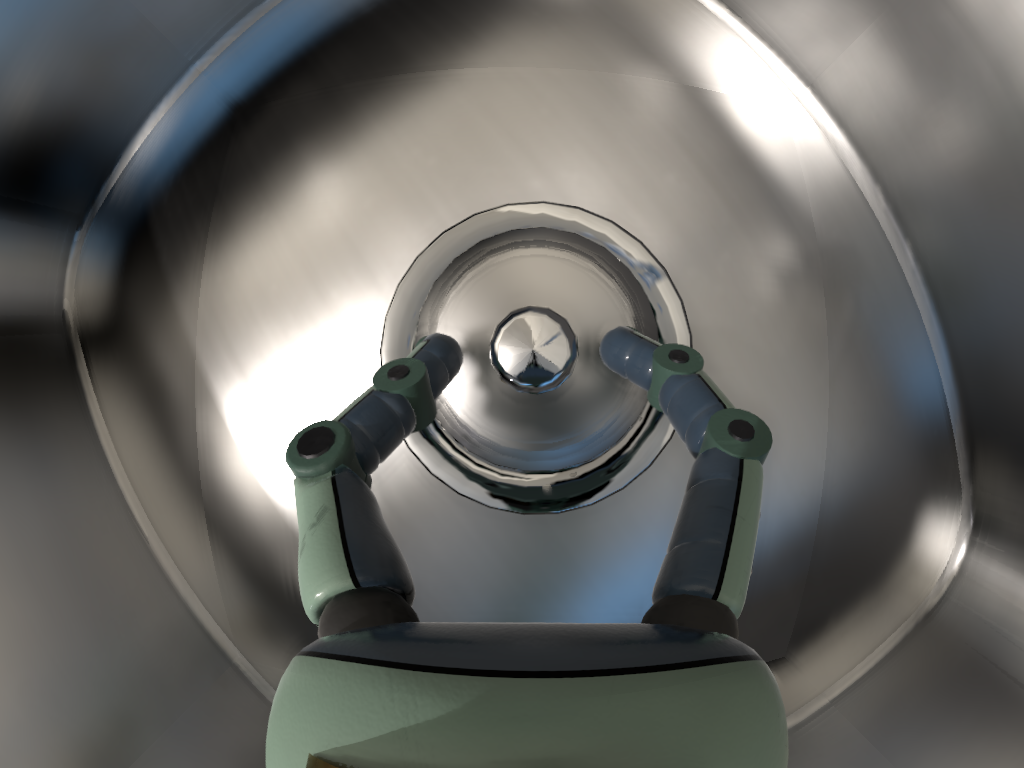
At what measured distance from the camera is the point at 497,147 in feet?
0.352

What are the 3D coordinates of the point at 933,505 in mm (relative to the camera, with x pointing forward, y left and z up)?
(101, -185, -53)

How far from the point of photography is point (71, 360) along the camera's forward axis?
127 millimetres

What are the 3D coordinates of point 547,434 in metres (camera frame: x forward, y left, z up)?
(0.106, -0.009, -0.013)

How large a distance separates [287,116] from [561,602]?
0.199 meters

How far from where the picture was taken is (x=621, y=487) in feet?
0.365

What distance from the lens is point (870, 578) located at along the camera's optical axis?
0.350 feet

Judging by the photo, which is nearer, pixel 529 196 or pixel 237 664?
pixel 529 196

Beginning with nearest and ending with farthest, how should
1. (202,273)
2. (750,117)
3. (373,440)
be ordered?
(373,440) → (750,117) → (202,273)

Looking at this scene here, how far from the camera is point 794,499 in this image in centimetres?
10.8

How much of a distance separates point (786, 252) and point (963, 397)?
0.113m

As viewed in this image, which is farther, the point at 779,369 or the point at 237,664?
the point at 237,664

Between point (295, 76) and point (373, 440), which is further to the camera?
point (295, 76)

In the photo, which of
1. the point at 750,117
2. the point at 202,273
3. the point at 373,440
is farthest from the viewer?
the point at 202,273

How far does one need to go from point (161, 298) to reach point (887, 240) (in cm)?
28.9

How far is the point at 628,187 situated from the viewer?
105 mm

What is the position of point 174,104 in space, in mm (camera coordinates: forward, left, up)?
(116, 170, 140)

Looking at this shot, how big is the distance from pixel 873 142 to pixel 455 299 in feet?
0.508

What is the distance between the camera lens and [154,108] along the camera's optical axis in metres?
0.112

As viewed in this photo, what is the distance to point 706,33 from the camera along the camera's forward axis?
0.096m

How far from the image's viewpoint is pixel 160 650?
103 millimetres

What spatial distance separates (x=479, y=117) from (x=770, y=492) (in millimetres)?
151

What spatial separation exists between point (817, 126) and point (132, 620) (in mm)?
344
